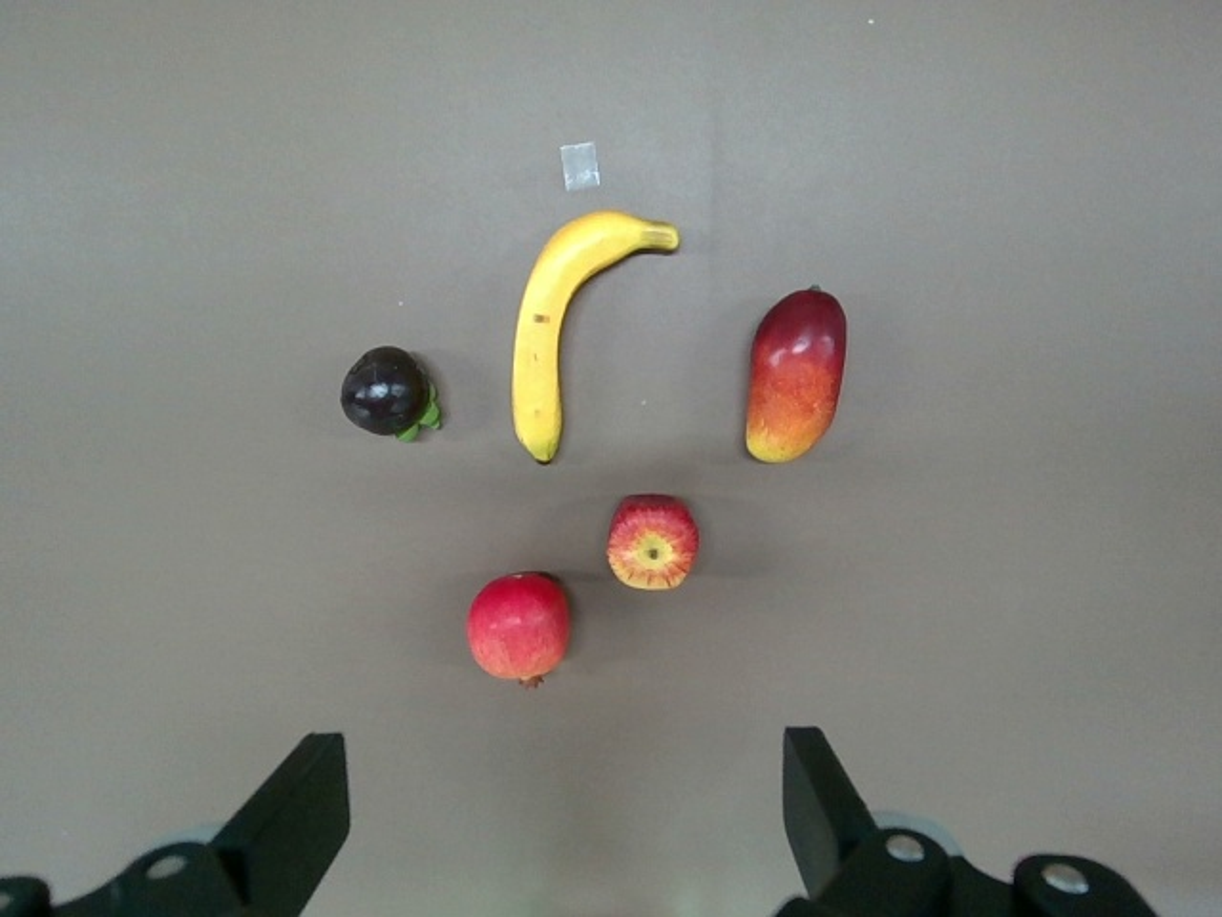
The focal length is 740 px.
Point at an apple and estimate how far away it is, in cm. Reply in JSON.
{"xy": [655, 535], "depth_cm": 51.5}
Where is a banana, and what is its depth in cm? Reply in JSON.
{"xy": [600, 237], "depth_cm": 49.9}
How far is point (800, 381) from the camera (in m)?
0.488
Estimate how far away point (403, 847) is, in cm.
65.4
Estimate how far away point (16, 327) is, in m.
0.561
